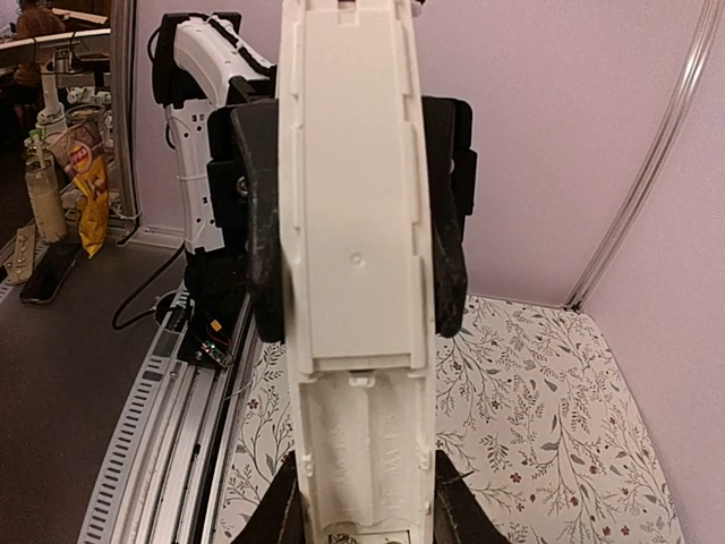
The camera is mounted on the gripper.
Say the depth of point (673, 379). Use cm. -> 52.6 centimetres
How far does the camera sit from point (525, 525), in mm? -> 399 millimetres
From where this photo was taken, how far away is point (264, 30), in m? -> 0.519 metres
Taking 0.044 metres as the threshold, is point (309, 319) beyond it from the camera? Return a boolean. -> true
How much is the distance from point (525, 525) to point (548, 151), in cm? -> 61.9 centimetres
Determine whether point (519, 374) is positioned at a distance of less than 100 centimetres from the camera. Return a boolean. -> true
